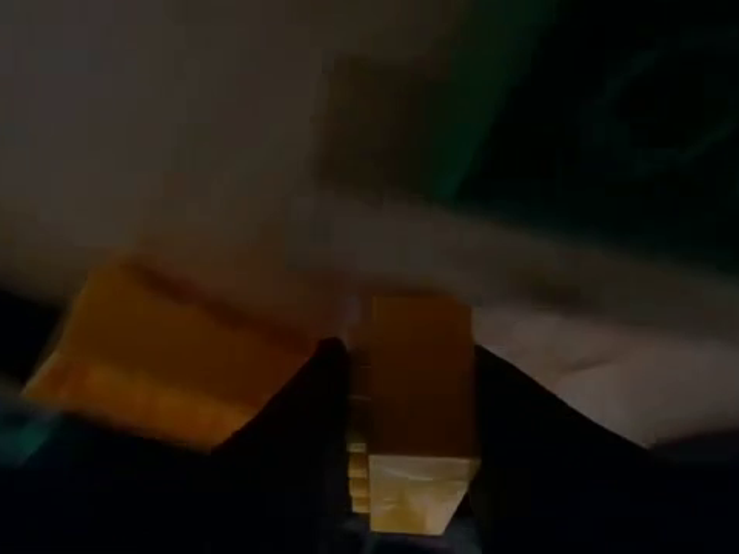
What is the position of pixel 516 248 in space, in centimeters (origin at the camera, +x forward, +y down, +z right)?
(9.4, -0.5, 2.8)

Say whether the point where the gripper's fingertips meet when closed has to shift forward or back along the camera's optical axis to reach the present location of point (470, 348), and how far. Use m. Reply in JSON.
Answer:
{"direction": "back", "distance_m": 0.020}

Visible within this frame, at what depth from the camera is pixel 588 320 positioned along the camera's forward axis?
0.112 meters

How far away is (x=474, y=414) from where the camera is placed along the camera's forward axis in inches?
3.38

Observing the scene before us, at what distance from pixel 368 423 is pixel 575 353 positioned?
67 millimetres

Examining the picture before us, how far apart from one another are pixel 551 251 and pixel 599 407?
8.1 cm

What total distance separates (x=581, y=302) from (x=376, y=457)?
0.056m

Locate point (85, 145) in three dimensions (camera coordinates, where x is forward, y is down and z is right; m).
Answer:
(0.080, -0.021, -0.046)

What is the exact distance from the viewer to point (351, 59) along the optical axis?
0.214 feet

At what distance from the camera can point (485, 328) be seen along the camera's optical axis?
11.9 cm

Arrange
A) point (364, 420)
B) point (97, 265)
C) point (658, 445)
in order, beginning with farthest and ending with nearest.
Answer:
1. point (658, 445)
2. point (97, 265)
3. point (364, 420)

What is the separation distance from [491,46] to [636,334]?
0.082 meters

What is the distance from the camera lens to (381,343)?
8.9cm

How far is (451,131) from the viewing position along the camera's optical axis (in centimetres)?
7.4

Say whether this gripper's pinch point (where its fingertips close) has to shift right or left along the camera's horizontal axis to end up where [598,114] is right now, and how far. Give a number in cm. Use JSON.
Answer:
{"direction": "right", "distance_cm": 2.3}

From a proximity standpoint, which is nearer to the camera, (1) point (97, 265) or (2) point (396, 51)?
(2) point (396, 51)

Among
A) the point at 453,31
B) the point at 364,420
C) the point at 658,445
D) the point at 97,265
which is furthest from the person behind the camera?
the point at 658,445

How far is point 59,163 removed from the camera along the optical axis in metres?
0.084

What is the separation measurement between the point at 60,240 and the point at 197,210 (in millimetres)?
34

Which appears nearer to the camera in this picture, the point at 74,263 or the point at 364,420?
the point at 364,420

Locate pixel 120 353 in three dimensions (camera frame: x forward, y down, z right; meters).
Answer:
(0.100, 0.016, -0.051)

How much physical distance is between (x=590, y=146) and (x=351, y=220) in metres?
0.041

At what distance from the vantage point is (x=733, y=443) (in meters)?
0.156

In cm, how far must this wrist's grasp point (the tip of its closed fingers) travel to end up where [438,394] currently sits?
2.5

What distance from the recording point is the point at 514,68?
65mm

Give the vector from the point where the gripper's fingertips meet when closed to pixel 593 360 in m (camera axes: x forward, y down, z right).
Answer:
(0.019, 0.001, 0.049)

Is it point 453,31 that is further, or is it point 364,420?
point 364,420
